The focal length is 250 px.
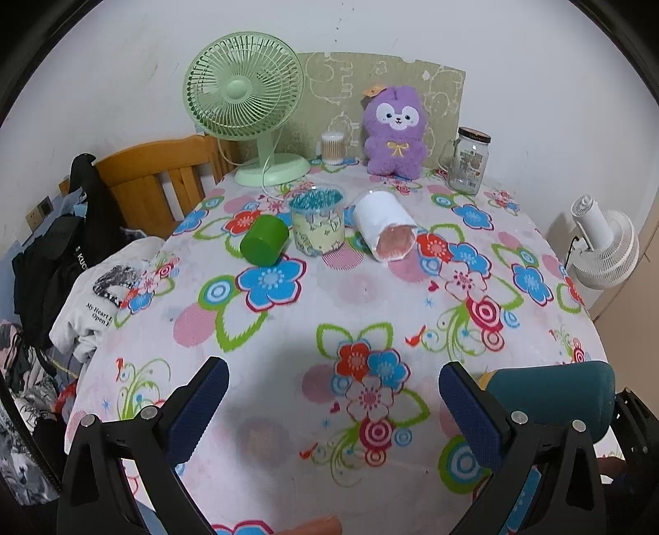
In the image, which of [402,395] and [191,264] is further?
[191,264]

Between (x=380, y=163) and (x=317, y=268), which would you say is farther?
(x=380, y=163)

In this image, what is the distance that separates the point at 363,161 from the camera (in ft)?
1.889

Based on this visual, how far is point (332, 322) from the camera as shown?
25.7 centimetres

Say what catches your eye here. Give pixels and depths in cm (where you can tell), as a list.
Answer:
- green fan [247,107]: 32.7 cm
- white cup [385,226]: 27.5 cm
- glass jar [469,160]
- green cup [263,238]: 28.3 cm
- floral tablecloth [288,329]: 25.1 cm
- purple plush [395,131]: 43.9 cm

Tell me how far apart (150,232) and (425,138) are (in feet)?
3.142

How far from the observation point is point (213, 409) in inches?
3.65

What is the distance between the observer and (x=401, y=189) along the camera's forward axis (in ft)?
1.532

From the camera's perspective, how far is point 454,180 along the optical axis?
46.3 centimetres

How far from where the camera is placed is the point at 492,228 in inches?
15.13

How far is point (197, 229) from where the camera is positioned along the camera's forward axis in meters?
0.382

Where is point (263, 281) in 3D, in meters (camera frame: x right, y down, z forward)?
(-0.083, -0.007, 0.297)

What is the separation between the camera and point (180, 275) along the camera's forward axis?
1.002 feet

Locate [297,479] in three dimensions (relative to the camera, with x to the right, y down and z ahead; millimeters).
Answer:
(-27, 149, 153)

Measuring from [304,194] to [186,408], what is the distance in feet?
0.979

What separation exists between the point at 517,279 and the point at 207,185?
79.1cm

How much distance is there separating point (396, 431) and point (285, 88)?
0.490 meters

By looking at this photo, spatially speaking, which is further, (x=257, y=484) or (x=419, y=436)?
(x=419, y=436)
